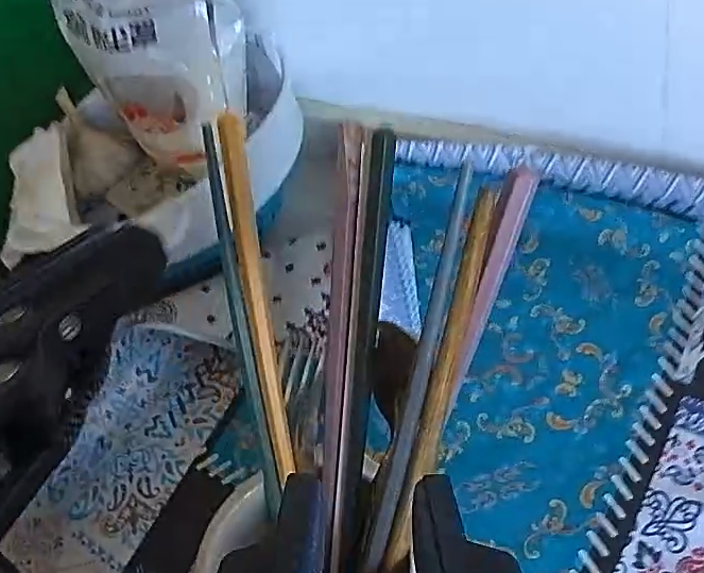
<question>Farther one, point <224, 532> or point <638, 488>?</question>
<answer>point <638, 488></answer>
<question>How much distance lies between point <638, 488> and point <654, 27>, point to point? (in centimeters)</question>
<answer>21.9</answer>
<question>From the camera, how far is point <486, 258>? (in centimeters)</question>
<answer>15.8</answer>
